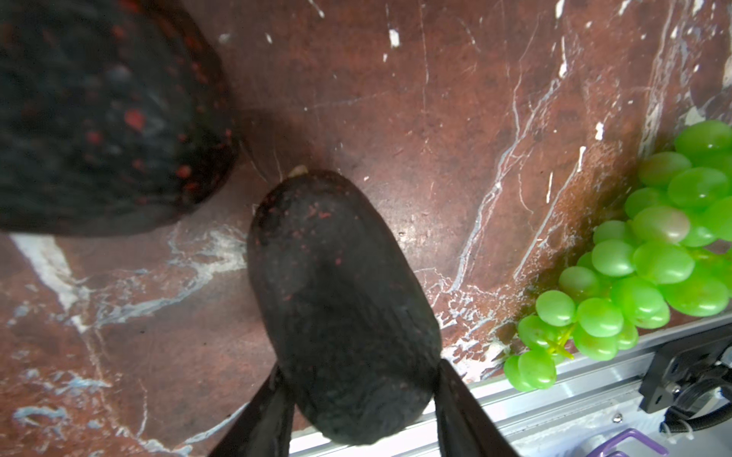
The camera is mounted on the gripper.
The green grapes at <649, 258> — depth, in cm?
about 11.9 centimeters
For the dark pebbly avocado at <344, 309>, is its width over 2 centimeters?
yes
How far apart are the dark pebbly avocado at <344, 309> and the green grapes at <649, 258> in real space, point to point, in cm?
about 14.6 centimeters
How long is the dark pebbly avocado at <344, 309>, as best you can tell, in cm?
about 8.3 centimeters
